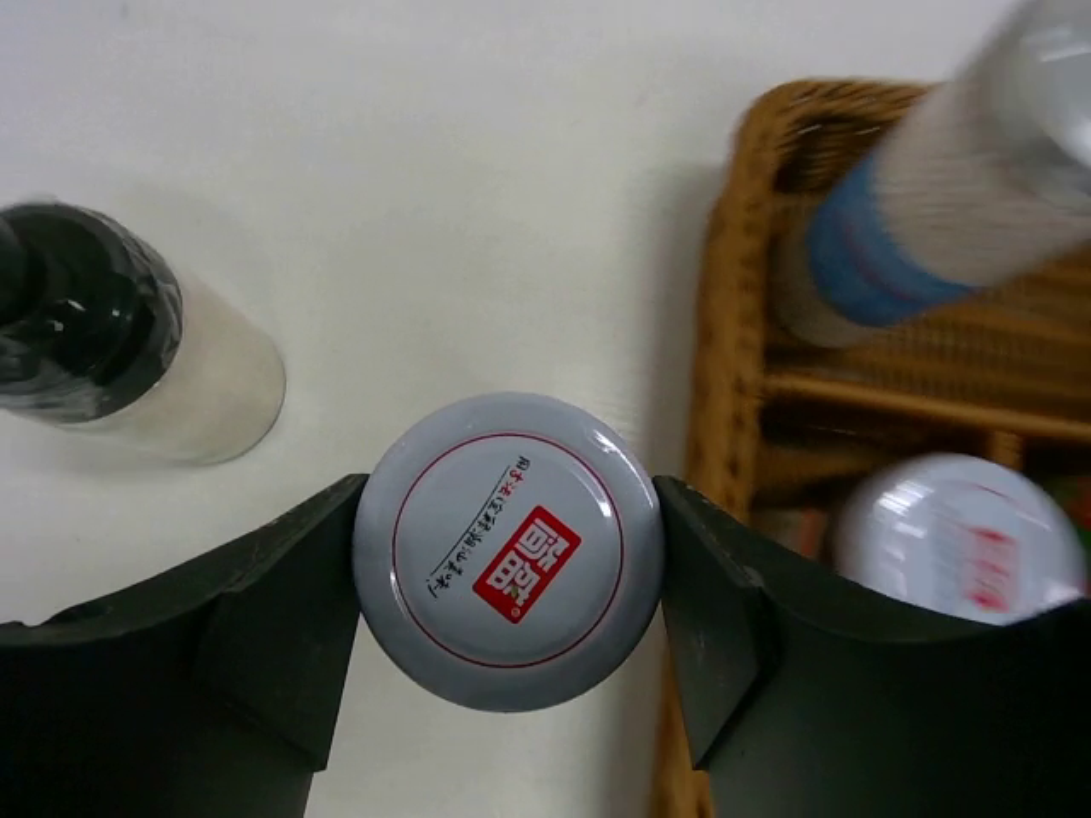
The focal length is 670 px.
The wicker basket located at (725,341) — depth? about 232 mm
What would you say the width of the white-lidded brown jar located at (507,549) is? about 58 mm
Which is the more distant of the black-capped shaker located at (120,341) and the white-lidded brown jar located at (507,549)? the black-capped shaker
